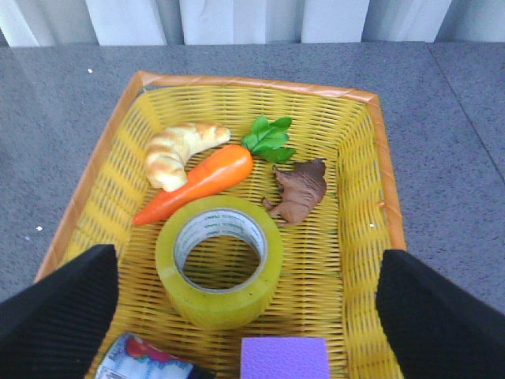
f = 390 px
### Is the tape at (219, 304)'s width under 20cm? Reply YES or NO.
YES.

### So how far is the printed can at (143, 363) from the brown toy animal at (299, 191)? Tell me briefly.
Roughly 21.6cm.

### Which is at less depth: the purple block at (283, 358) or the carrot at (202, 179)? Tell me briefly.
Going with the purple block.

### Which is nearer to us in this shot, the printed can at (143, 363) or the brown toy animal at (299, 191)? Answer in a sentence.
The printed can is closest.

